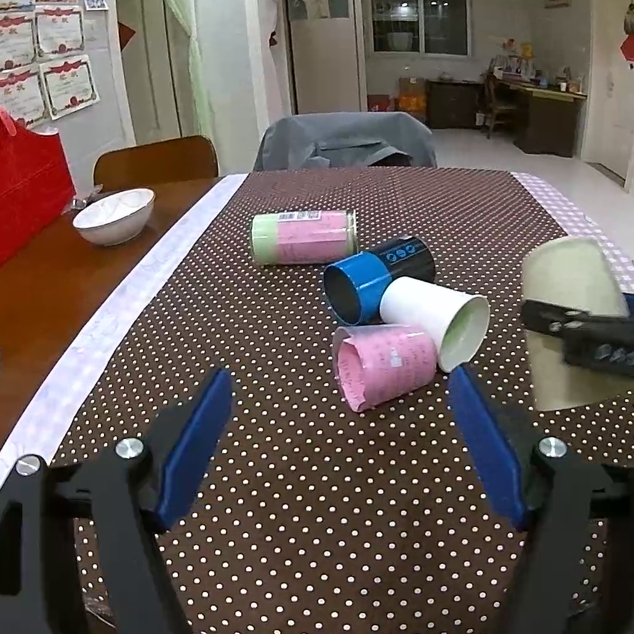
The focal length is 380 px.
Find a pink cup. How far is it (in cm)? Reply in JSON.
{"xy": [381, 363], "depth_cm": 27.1}
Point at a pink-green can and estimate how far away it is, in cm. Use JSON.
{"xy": [285, 238], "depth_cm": 45.6}
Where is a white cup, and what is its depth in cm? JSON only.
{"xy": [404, 302], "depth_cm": 33.9}
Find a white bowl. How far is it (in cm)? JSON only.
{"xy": [104, 227], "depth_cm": 54.9}
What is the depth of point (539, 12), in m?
3.401
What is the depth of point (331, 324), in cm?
39.1
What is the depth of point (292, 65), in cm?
340.8
